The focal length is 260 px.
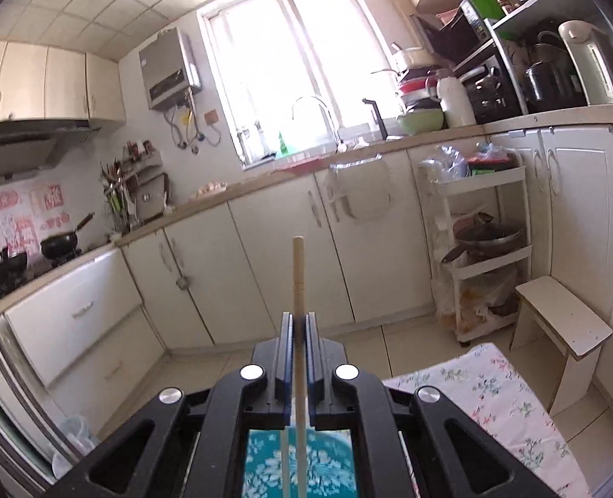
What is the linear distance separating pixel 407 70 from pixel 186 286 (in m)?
1.507

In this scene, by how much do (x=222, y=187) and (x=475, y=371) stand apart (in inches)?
49.32

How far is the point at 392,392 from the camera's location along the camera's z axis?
7.5 cm

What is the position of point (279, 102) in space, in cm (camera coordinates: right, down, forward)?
(-16.0, -89.5, 141.2)

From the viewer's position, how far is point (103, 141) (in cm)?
143.9

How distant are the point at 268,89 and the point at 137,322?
5.114 feet

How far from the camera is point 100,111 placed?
3.839 ft

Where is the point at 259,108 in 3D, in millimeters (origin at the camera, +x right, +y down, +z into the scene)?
(-282, -872, 1429)

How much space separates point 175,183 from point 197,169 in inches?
7.52

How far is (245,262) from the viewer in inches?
42.66

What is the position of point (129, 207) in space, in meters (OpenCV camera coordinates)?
(-1.184, -0.287, 1.447)

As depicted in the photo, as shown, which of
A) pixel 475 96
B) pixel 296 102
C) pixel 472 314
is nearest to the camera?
pixel 472 314

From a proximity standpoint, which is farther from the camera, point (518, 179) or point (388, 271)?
point (388, 271)

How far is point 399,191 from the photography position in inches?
36.25

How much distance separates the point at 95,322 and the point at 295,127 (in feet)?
4.914

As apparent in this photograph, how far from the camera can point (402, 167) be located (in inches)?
35.26

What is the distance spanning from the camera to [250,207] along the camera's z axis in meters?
1.011

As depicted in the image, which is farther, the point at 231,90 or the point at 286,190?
the point at 231,90

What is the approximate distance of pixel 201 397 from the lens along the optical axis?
0.233 ft

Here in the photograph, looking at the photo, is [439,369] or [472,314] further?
[472,314]

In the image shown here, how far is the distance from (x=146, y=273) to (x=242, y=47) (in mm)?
1519

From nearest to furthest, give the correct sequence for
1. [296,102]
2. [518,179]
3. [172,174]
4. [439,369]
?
[439,369], [518,179], [296,102], [172,174]

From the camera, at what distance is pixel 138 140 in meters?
1.439
